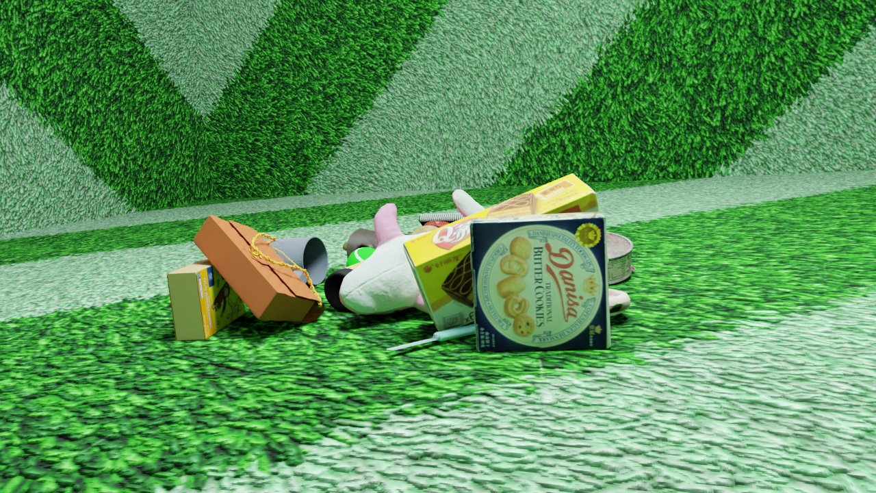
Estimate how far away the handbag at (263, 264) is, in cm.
85.6
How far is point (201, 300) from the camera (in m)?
0.84
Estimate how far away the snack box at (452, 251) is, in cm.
76.1
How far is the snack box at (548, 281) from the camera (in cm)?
68.3
